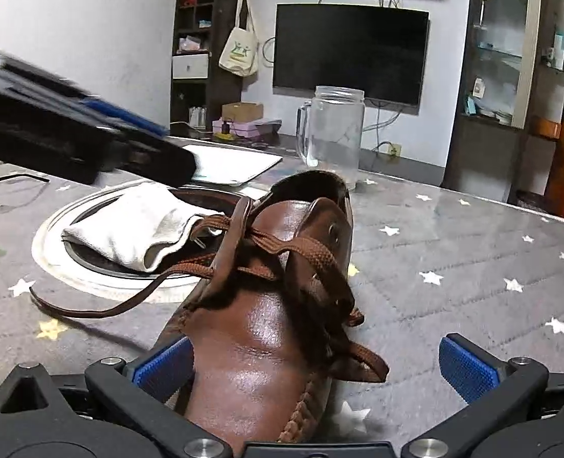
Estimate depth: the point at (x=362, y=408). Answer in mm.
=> Looks like 201 millimetres.
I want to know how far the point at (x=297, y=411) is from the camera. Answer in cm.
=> That's 15.0 centimetres.
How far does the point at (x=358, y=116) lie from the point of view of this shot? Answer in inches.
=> Around 20.3 inches.
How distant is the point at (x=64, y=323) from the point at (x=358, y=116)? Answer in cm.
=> 44.3 centimetres
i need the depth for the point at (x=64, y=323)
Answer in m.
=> 0.248 metres from the camera.
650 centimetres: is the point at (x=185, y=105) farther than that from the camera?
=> nope
